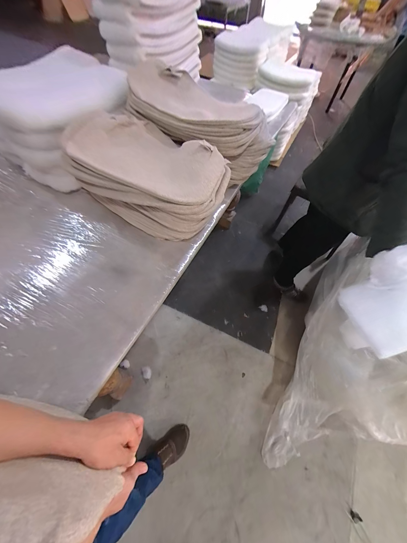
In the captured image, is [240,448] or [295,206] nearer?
[240,448]

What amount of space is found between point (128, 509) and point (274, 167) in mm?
2529

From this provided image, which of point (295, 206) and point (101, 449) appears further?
point (295, 206)

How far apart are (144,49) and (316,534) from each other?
2087 millimetres

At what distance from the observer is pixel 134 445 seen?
1.376 feet

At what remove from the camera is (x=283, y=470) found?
0.96 metres

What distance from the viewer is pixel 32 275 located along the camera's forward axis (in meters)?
0.63

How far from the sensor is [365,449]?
1053 mm

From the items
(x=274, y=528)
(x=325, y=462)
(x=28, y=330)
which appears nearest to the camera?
(x=28, y=330)

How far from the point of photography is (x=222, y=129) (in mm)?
638

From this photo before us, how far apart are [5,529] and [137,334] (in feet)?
1.16

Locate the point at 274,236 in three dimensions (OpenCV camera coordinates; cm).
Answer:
(57.5, -28.0, 170.9)

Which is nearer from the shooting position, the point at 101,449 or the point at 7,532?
the point at 7,532

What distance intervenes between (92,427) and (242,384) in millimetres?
960

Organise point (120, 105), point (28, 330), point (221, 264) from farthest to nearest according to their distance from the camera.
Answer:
point (221, 264) > point (120, 105) > point (28, 330)

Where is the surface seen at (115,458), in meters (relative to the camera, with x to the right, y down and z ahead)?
(-0.154, 0.329, 0.372)

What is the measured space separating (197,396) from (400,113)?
4.410 ft

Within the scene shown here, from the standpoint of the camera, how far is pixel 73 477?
327 millimetres

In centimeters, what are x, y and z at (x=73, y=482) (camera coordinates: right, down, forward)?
(-19.6, 31.7, 31.7)

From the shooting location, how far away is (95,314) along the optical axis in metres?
0.58

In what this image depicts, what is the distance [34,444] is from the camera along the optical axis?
0.33 metres

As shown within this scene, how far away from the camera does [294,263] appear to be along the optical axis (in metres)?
1.34

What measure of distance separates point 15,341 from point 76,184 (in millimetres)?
565
